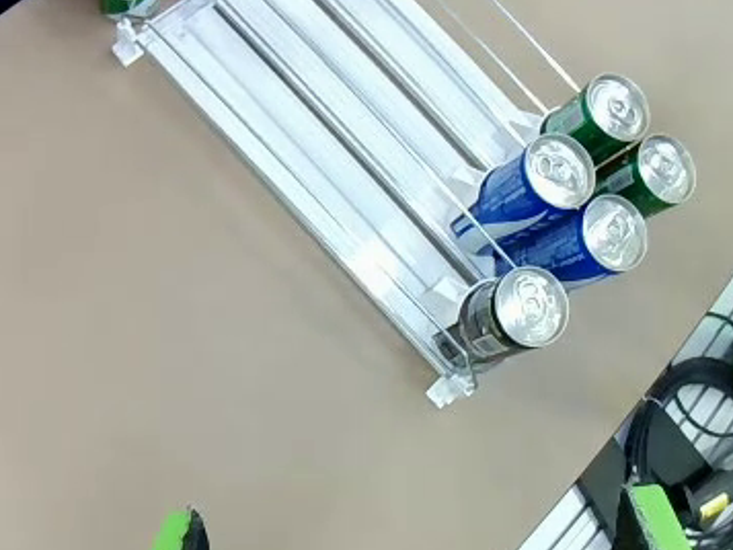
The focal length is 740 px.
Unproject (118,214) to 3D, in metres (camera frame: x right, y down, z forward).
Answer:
(-0.182, -0.046, 0.527)

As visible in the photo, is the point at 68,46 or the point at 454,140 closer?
the point at 68,46

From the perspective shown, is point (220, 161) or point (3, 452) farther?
point (220, 161)

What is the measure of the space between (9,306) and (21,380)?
0.177ft

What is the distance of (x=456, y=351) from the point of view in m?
0.532

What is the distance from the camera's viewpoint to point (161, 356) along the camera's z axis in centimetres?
51.5

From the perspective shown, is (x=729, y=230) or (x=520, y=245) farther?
(x=729, y=230)

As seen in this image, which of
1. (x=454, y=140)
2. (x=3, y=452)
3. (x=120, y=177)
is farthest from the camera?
(x=454, y=140)

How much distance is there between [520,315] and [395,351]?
13.3 cm

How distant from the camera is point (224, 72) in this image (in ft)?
1.854

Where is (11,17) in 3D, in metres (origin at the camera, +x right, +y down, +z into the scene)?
(-0.286, -0.212, 0.533)

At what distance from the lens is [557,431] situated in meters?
0.584

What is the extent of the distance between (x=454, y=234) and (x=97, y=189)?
0.907 feet

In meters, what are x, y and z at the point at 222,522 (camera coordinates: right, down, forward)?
(-0.102, 0.175, 0.502)

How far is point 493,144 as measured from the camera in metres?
0.614

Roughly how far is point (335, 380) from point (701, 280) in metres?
0.365

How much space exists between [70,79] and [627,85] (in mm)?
418

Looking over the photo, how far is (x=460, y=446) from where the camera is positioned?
56.0cm

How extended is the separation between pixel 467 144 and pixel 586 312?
174 millimetres

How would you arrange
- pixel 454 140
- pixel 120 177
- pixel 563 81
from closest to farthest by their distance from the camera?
pixel 120 177
pixel 454 140
pixel 563 81

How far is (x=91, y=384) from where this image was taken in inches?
19.59

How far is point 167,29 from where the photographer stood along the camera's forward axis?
55.9 centimetres

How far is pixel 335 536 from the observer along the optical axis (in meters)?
0.520
